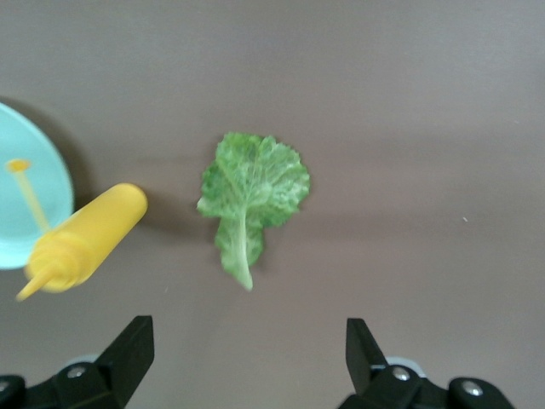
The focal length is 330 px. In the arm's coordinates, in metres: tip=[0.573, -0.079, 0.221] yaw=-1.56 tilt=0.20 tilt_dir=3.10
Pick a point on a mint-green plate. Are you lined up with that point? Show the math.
Mint-green plate: pixel (23, 141)
Spot straight below the gripper: (264, 200)
Offset right in the picture ≈ -0.260 m
Offset up in the picture ≈ 0.068 m
Picture right, in the arm's axes = (cos(yaw), sin(yaw)) = (cos(-1.56), sin(-1.56)) = (0.011, -1.000)
Picture up, in the arm's axes = (-sin(yaw), cos(yaw)) = (1.000, 0.011)
Move = offset right * picture right + offset up * picture up = -0.260 * (0.011, -1.000) + 0.068 * (1.000, 0.011) = (0.065, 0.261) m
Goal = tip + move = (0.573, -0.079) + (0.065, 0.261) = (0.638, 0.182) m
Distance to move = sqrt(0.065^2 + 0.261^2) = 0.269 m
Lined up (within 0.02 m)? 0.269 >= 0.02, so no
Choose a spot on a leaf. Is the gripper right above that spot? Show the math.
Leaf: pixel (256, 182)
Spot straight below the gripper: (264, 200)
Offset right in the picture ≈ -0.009 m
Offset up in the picture ≈ 0.020 m
Picture right, in the arm's axes = (cos(yaw), sin(yaw)) = (cos(-1.56), sin(-1.56)) = (0.011, -1.000)
Picture up, in the arm's axes = (-sin(yaw), cos(yaw)) = (1.000, 0.011)
Move = offset right * picture right + offset up * picture up = -0.009 * (0.011, -1.000) + 0.020 * (1.000, 0.011) = (0.020, 0.009) m
Goal = tip + move = (0.573, -0.079) + (0.020, 0.009) = (0.593, -0.070) m
Distance to move = sqrt(0.020^2 + 0.009^2) = 0.022 m
Lined up (within 0.02 m)? 0.022 >= 0.02, so no
